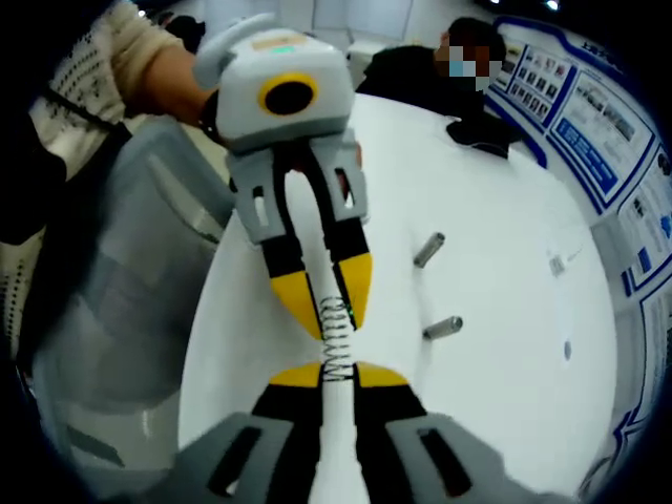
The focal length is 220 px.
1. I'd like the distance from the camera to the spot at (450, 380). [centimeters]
19.3
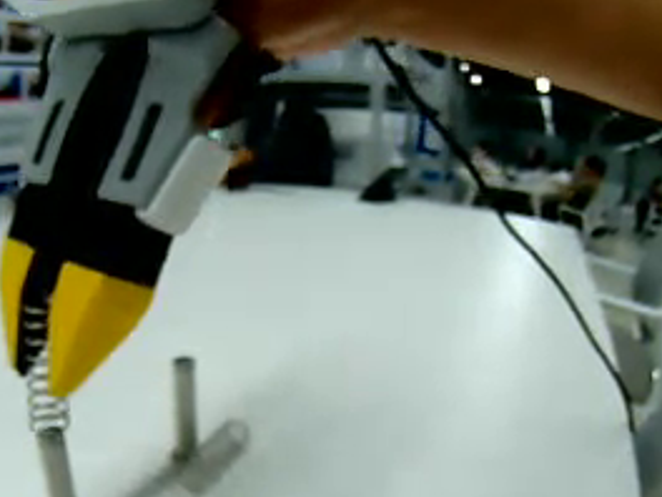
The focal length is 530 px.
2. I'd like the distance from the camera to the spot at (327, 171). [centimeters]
243.4
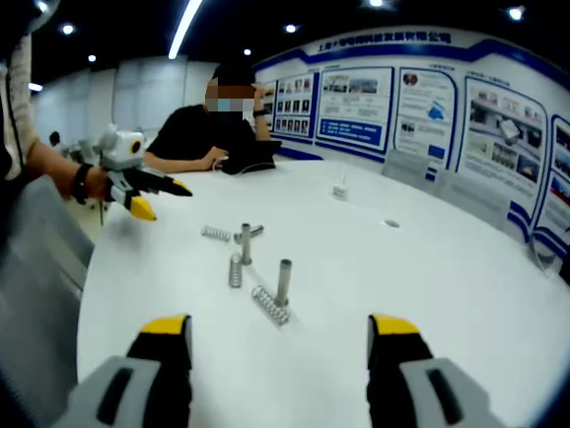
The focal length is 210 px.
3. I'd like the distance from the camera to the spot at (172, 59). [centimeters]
295.0
